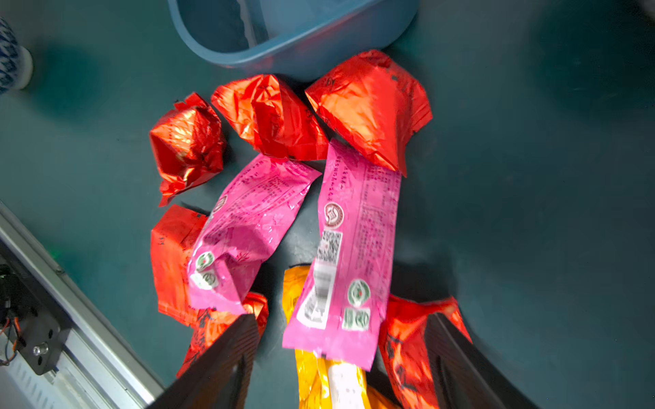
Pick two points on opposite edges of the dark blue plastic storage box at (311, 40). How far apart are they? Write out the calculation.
Actual size ≈ 13.8 cm
Edge pixels: (183, 40), (393, 40)
Apparent size = 393 - 183 = 210 px
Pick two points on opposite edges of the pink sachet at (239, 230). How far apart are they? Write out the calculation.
Actual size ≈ 5.4 cm
Edge pixels: (210, 215), (274, 249)
Apparent size = √((274 - 210)² + (249 - 215)²) = 72 px
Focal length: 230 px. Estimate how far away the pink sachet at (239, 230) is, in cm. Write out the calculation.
Distance from the camera = focal length × actual size / apparent size = 230 × 5.4 / 72 = 17.2 cm
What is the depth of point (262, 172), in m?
0.174
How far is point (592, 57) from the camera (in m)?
0.147
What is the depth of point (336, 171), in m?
0.157
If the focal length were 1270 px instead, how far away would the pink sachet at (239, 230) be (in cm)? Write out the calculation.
Distance from the camera = focal length × actual size / apparent size = 1270 × 5.4 / 72 = 95.2 cm
